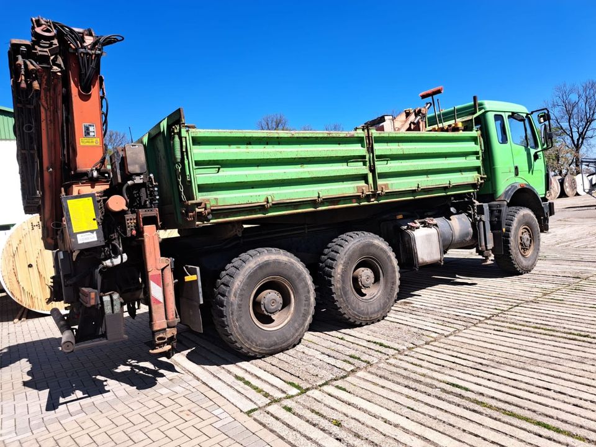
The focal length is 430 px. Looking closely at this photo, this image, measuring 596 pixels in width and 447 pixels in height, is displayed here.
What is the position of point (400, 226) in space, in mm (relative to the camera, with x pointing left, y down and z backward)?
(-1591, 44, -6629)

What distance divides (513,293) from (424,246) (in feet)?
5.90

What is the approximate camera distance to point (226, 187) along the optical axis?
4.73m

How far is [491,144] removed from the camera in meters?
7.79

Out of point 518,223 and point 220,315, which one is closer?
point 220,315

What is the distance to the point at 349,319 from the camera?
5.66m

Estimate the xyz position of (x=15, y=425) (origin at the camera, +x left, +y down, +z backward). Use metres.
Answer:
(2.59, 1.85, -3.89)

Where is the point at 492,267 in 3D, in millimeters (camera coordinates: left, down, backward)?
(-4240, 957, -9297)

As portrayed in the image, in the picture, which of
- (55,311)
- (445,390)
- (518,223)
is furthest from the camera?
(518,223)

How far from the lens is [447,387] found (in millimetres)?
3844

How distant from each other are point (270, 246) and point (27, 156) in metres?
3.11

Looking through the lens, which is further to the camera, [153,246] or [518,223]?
[518,223]

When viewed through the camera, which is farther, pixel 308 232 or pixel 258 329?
pixel 308 232

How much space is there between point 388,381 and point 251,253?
2000 millimetres

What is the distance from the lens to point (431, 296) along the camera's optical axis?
7.21m

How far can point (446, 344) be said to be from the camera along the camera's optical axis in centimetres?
492

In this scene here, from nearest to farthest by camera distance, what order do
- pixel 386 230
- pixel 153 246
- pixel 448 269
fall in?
pixel 153 246, pixel 386 230, pixel 448 269

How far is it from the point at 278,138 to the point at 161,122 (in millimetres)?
1346

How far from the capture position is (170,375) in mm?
4727

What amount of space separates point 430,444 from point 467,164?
5338mm

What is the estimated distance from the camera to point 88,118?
456 cm

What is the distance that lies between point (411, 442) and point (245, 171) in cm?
315

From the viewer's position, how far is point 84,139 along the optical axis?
456 cm
